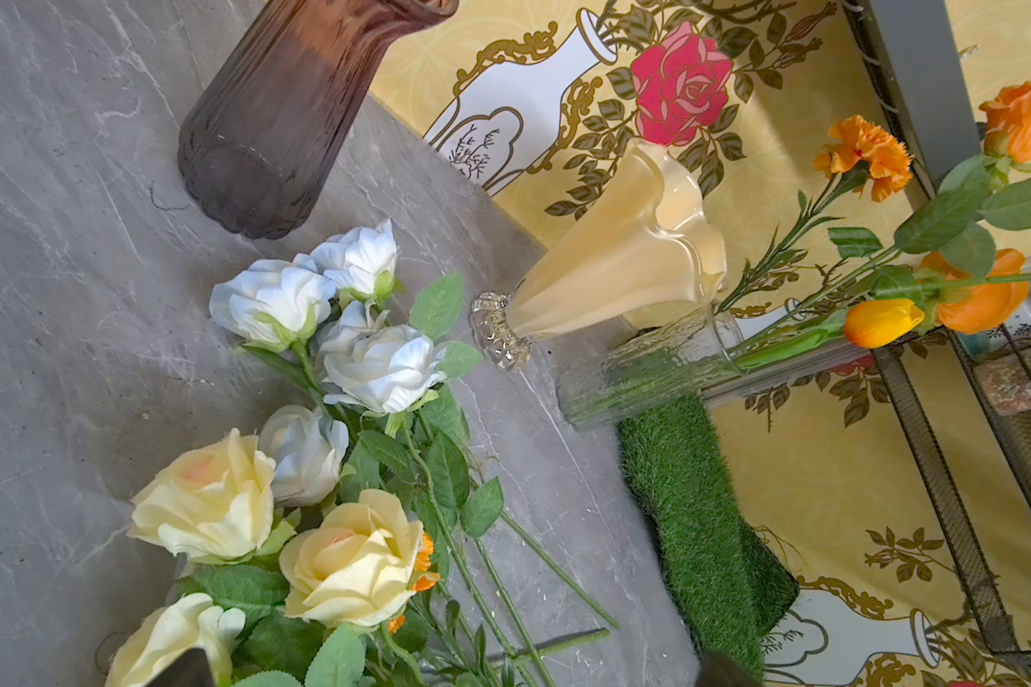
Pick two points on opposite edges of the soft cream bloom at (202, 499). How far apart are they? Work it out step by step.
Actual span ≈ 5.8 cm
Opposite edges: (174, 461), (243, 556)
Span in the image = √((243 - 174)² + (556 - 461)²) = 117 px
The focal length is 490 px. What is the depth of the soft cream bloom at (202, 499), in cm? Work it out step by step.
Distance = focal length · actual span / span in the image = 490 · 5.8 / 117 = 24.3 cm
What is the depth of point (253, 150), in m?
0.334
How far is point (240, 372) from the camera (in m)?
0.356
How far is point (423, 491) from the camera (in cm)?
39.9
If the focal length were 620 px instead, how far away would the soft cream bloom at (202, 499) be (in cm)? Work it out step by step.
Distance = focal length · actual span / span in the image = 620 · 5.8 / 117 = 30.7 cm
